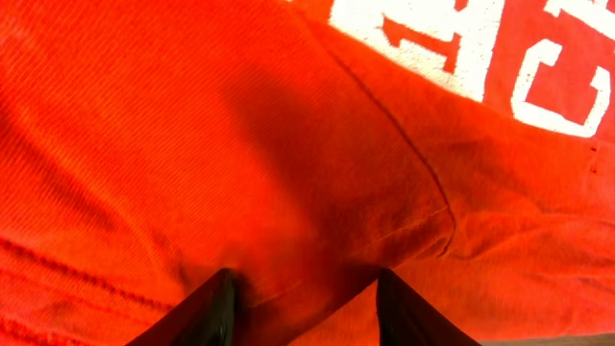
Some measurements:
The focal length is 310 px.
In camera coordinates, the spot at column 162, row 37 has a depth of 7.7 cm.
Going straight from the spot at column 424, row 185 to the spot at column 49, row 23 covers 11.2 cm.
Seen from the camera, the spot at column 424, row 185 lies at a depth of 10.7 cm.
Relative to the camera, the spot at column 49, row 23 sits at a depth of 7.0 cm.
The z-distance from the camera to the spot at column 120, row 210 is 8.5 cm.
The distance between the lens and the spot at column 366, row 291 is 11.3 cm.
